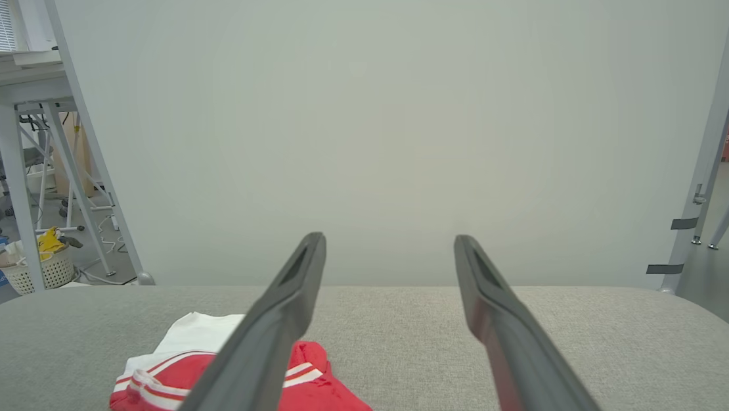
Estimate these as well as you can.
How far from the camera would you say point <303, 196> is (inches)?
26.4 inches.
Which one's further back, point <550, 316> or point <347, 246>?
Point <347, 246>.
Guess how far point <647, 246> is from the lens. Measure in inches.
22.2 inches.
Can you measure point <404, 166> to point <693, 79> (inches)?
18.7 inches.
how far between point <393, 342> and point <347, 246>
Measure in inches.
14.2 inches.
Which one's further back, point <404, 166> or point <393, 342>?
Point <404, 166>.
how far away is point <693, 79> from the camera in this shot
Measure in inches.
18.2 inches.
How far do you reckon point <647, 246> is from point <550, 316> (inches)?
14.4 inches.
